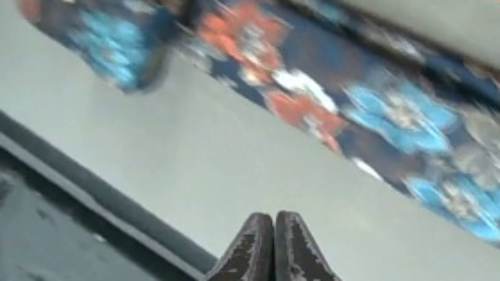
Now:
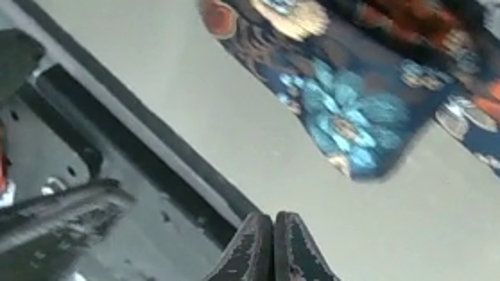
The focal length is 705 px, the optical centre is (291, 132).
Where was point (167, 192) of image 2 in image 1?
[40, 192]
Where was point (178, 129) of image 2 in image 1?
[38, 132]
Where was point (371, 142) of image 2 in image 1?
[126, 60]
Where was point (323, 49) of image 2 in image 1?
[82, 1]
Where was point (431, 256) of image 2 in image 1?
[222, 179]
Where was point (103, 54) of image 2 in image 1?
out of view
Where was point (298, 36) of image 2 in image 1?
out of view
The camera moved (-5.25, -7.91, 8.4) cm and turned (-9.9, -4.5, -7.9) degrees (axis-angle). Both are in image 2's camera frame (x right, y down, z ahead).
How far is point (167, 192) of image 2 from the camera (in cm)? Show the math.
Match in image 1: (40, 192)
Lens distortion: small
With the camera's turn undone = (40, 192) rotated by (9.9, 4.5, 7.9) degrees = (102, 40)
Disparity in y = 40 - 192 = -152 px
Pixels from centre = 40 - 132 = -92 px
Depth = (focal length × move down - pixels from centre × move ahead) / disparity = (705 × (-7.91) - (-92) × 8.4) / (-152) = (-5576.55 - (-772.8)) / (-152) = -4803.75 / (-152) = 31.6 cm
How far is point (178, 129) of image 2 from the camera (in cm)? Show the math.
Match in image 1: (38, 132)
Lens distortion: small
With the camera's turn undone = (38, 132) rotated by (9.9, 4.5, 7.9) degrees = (105, -20)
Disparity in y = -20 - 129 = -149 px
Pixels from centre = -20 - 132 = -152 px
Depth = (focal length × move down - pixels from centre × move ahead) / disparity = (705 × (-7.91) - (-152) × 8.4) / (-149) = (-5576.55 - (-1276.8)) / (-149) = -4299.75 / (-149) = 28.9 cm
